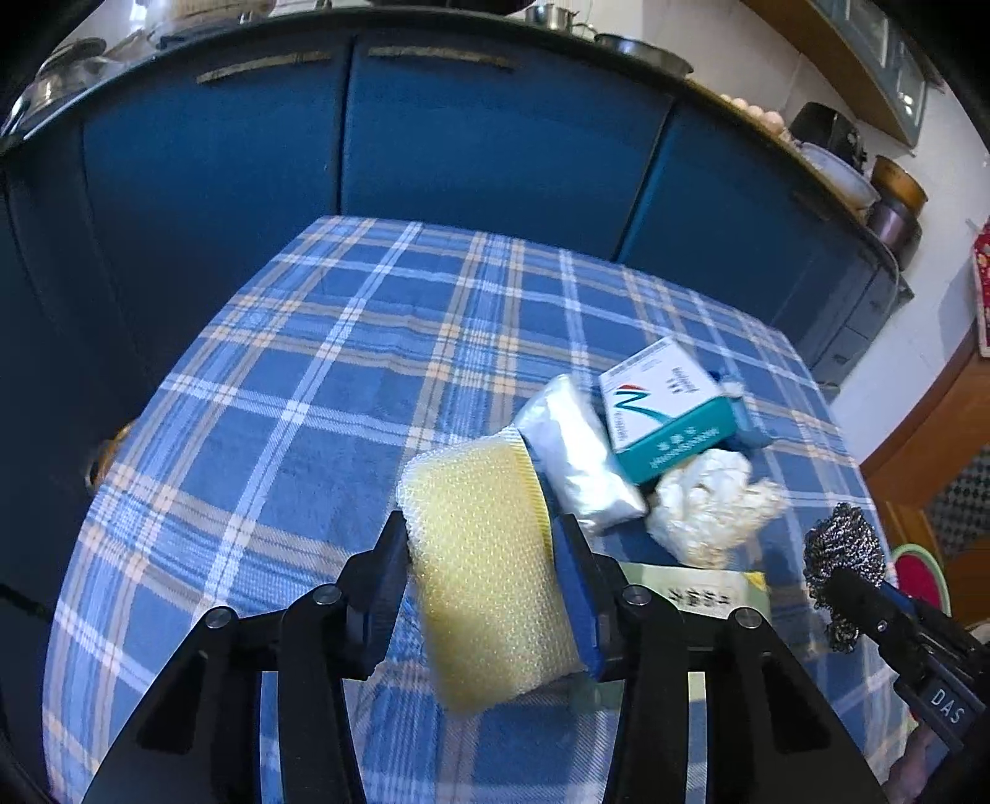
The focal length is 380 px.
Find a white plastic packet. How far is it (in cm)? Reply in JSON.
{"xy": [558, 422], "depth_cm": 16.4}
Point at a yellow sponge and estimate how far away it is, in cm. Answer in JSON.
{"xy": [496, 629], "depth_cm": 9.6}
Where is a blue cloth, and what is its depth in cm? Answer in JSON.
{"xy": [376, 344], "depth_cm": 21.9}
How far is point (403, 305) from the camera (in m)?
0.248
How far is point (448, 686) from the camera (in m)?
0.090
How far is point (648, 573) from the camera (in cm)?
12.8
